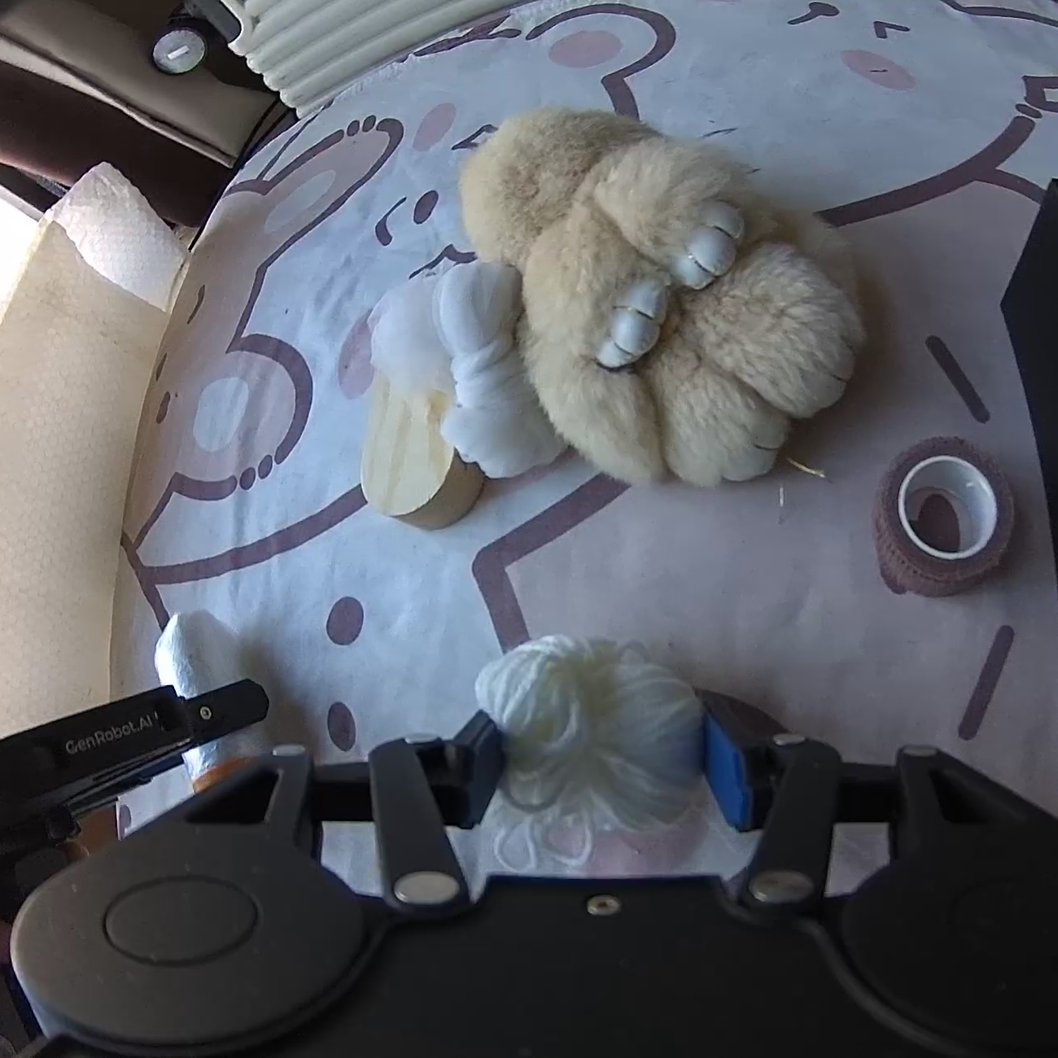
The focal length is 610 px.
> If this photo were printed on thin paper and viewed through the back against a light, would the wooden block seen at (417, 464) appear to the right or left of the cream yarn ball?
right
> With col = int(2 * x / width), which index would the brown tape roll get, column 1 or column 0?
column 1
> Would a rightward swipe starting at the wooden block seen at (417, 464), as seen by the camera, head toward the furry beige paw plush?
yes
> Is this statement true or false: the brown tape roll is not to the right of the cream yarn ball?
false
